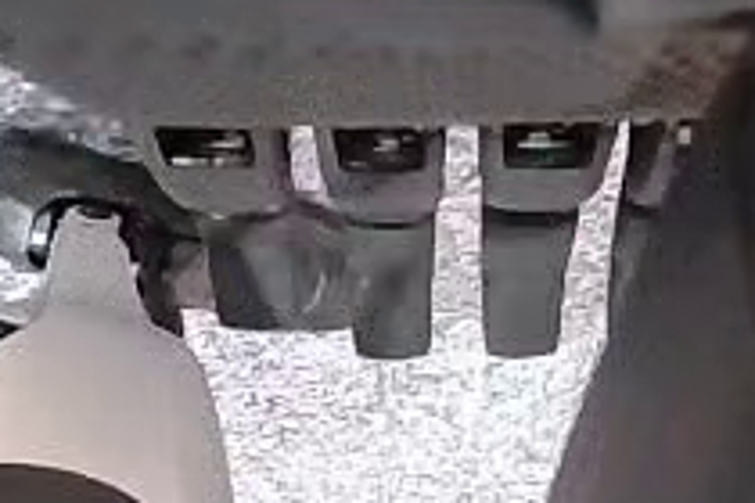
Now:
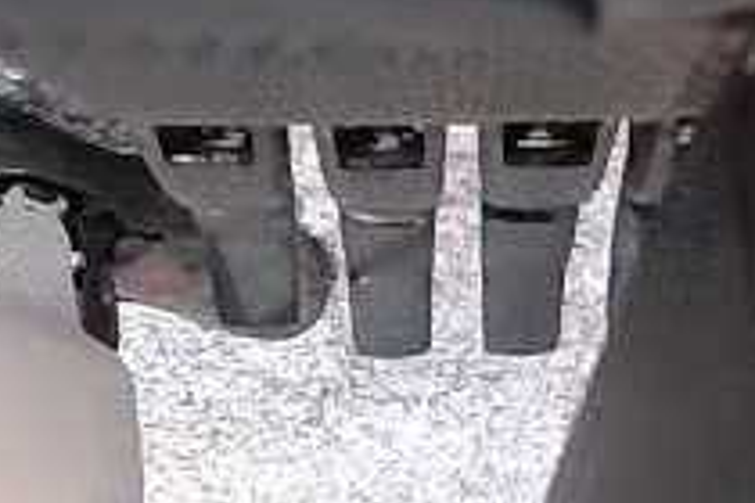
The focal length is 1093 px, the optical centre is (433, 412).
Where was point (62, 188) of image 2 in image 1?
[115, 205]
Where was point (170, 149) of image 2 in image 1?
on the gripper
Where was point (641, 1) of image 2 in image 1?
on the gripper
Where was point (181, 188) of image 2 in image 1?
on the gripper
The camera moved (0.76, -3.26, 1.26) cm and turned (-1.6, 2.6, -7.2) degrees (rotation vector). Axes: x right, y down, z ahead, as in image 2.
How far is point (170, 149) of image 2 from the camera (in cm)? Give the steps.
Match in image 1: it moves with the camera, so can't triangulate
Depth by eye ≈ 11.9 cm
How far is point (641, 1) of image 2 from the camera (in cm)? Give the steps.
Match in image 1: it moves with the camera, so can't triangulate
Depth by eye ≈ 6.1 cm
